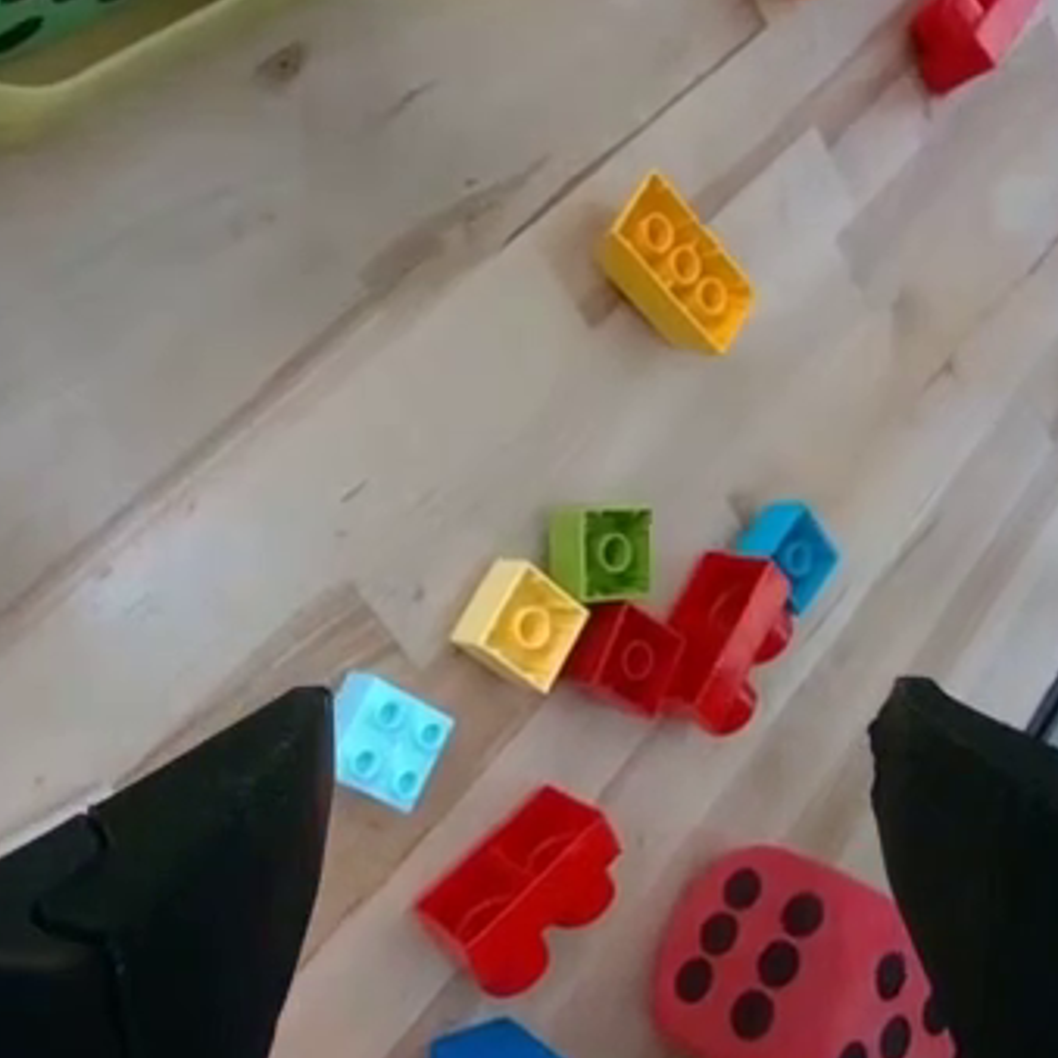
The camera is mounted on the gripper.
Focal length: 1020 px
Would it be wrong to say the light blue block at (788, 538) is in the right half of the picture? no
Seen from the reverse side of a transparent slide of this photo, which side of the yellow block at (663, 257) is the light-blue block at (391, 734) on: left or right? right
If a horizontal line sweeps up the photo from its bottom edge, which would it touch first, the yellow block at (663, 257) or the light-blue block at (391, 734)? the light-blue block
In image coordinates where y increases downward, which object has the smaller y value: the light blue block at (788, 538) or the light-blue block at (391, 734)? the light blue block
With the origin at the light-blue block at (391, 734) and x increasing to the left in the image, is the light blue block at (788, 538)'s x coordinate positive or negative? negative
